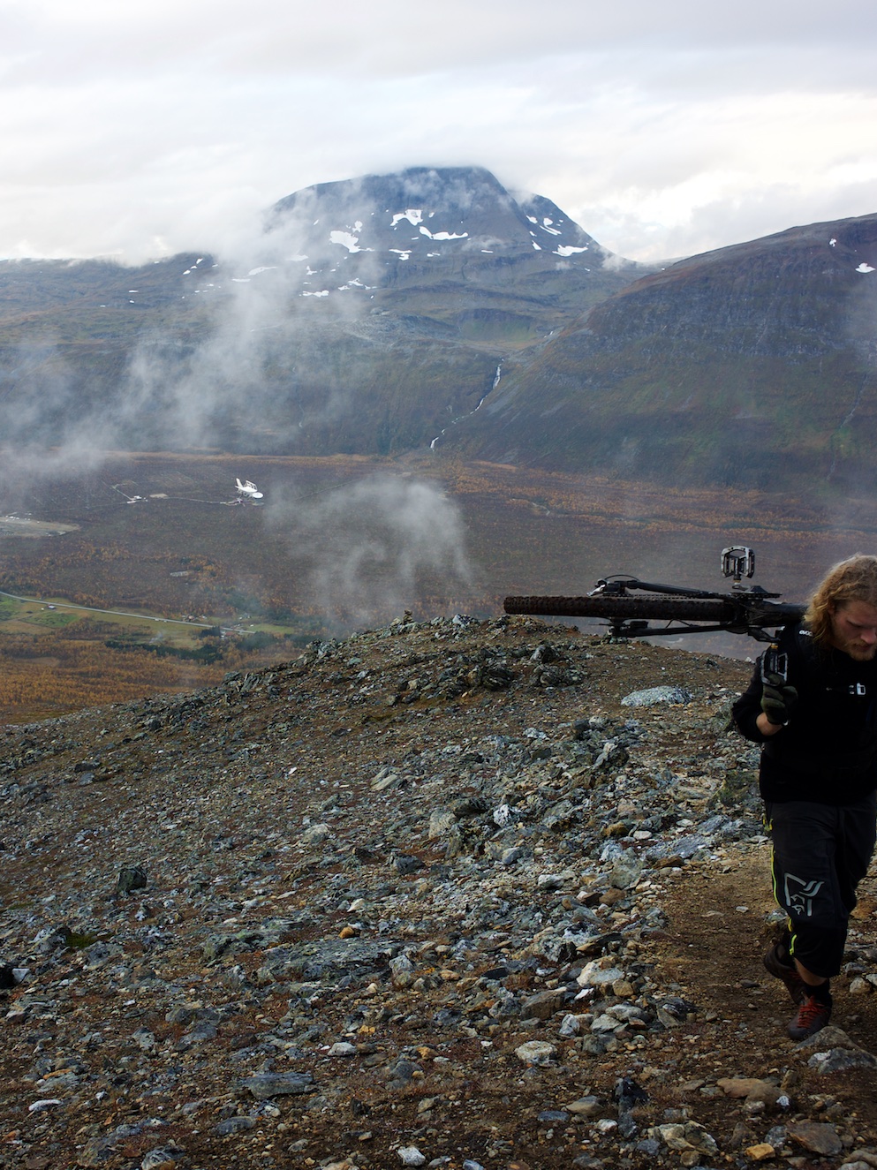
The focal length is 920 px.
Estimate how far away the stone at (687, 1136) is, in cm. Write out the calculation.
Endpoints: (648, 1130), (715, 1140)
Real size ≈ 41.4 cm
Size in the image = √((715 − 648)² + (1140 − 1130)²) = 68 px
Distance from the camera = focal length × real size ÷ size in the image = 920 × 41.4 ÷ 68 = 560.1 cm
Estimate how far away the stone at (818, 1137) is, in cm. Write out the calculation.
Endpoints: (788, 1136), (841, 1141)
Real size ≈ 31.1 cm
Size in the image = √((841 − 788)² + (1141 − 1136)²) = 53 px
Distance from the camera = focal length × real size ÷ size in the image = 920 × 31.1 ÷ 53 = 539.8 cm
